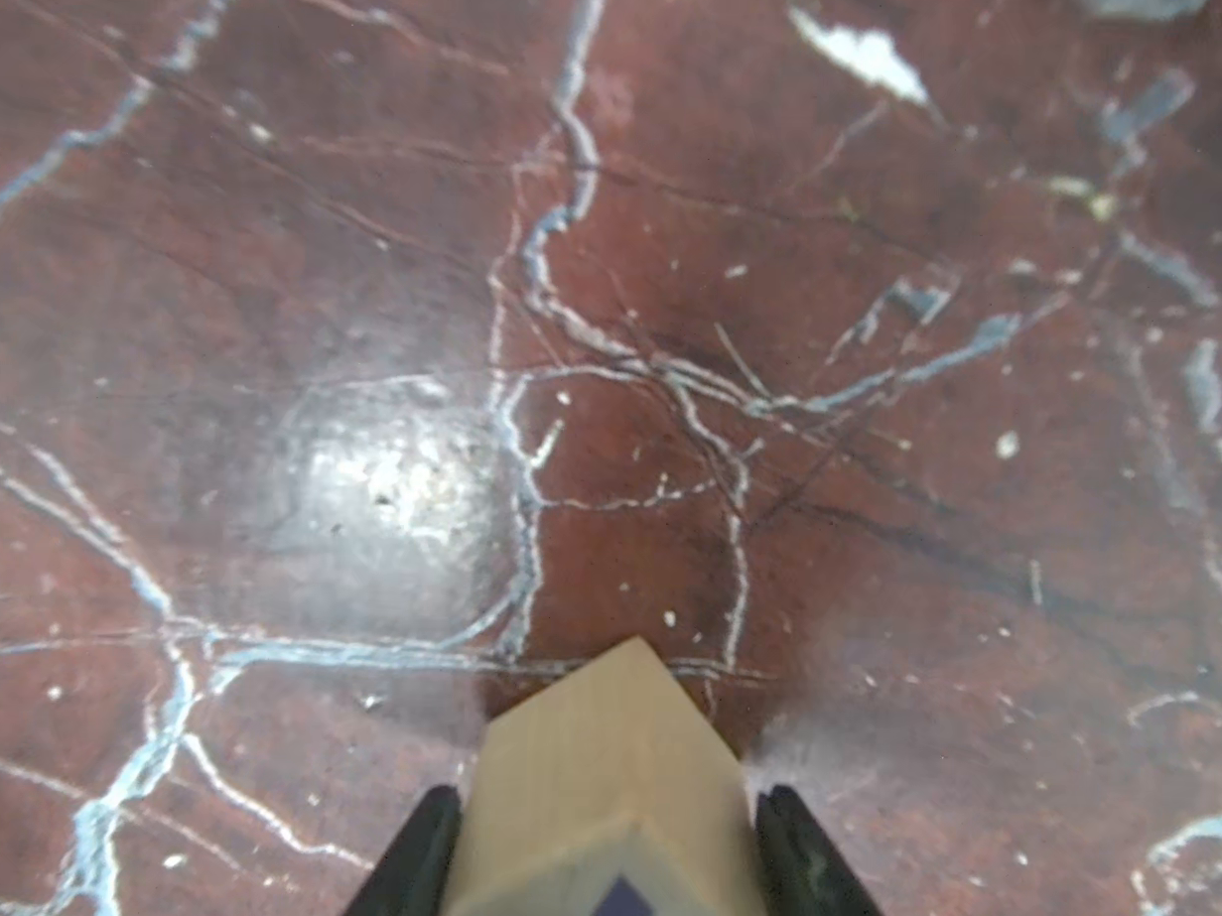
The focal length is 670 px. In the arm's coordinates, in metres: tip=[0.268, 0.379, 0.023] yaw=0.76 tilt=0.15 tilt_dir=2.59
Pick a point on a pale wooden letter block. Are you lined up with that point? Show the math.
Pale wooden letter block: at (606, 881)
Where the gripper would land: (611, 821)
Offset right in the picture ≈ 0.000 m
Offset up in the picture ≈ 0.011 m (measured parallel to the ground, though from here the point appears below the landing spot)
Picture right, in the arm's axes = (cos(yaw), sin(yaw)) = (cos(0.76), sin(0.76)) = (0.725, 0.689)
Picture up, in the arm's axes = (-sin(yaw), cos(yaw)) = (-0.689, 0.725)
Move = offset right · picture right + offset up · picture up = 0.000 · (0.725, 0.689) + 0.011 · (-0.689, 0.725) = (-0.008, 0.008) m
Target = tip + move = (0.268, 0.379) + (-0.008, 0.008) = (0.260, 0.387) m
Distance to move = √((-0.008)² + 0.008²) = 0.011 m
Lined up (within 0.02 m)? 0.011 < 0.02, so yes
